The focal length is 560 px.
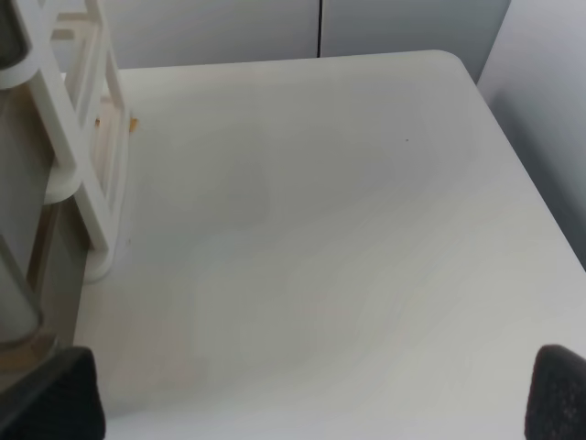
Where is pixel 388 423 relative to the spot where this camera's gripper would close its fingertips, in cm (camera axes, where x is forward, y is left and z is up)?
(25.1, -5.9, -10.3)

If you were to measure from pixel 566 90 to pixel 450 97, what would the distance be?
14.1 centimetres

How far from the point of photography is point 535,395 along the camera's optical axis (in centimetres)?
9.8

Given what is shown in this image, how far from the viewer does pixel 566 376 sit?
0.327 feet

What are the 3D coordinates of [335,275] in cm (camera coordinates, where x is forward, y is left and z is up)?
(44.7, -3.3, -4.4)

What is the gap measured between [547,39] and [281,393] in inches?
20.83

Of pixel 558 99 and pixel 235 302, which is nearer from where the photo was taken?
pixel 235 302

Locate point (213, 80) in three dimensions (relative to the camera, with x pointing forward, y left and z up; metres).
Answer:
(0.598, 0.087, 0.151)

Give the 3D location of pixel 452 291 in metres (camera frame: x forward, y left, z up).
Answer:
(0.442, -0.125, -0.055)

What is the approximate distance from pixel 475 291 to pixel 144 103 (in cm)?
36.5

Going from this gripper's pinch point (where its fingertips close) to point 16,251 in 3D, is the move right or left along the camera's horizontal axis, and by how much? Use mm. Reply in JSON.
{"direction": "left", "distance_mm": 149}

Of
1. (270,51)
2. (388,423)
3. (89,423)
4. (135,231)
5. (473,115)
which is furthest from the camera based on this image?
(270,51)

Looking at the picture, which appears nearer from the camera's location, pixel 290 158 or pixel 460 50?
pixel 290 158

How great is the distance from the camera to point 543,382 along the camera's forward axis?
98 millimetres

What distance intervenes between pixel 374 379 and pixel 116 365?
30.6cm

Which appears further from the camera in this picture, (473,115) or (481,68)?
(481,68)

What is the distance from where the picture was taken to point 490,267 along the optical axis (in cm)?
45.9

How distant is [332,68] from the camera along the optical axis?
2.048 feet

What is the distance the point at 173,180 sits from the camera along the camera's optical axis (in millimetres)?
504

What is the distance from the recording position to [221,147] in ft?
1.755

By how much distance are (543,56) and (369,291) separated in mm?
415

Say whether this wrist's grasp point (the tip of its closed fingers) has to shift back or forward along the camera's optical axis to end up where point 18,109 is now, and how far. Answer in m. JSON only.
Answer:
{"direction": "forward", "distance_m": 0.193}

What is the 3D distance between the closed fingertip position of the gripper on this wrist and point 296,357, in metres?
0.287

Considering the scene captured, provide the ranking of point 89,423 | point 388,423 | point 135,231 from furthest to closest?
1. point 135,231
2. point 388,423
3. point 89,423

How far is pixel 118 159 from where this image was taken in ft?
1.613

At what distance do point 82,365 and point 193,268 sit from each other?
0.340 m

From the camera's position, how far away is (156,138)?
1.760 feet
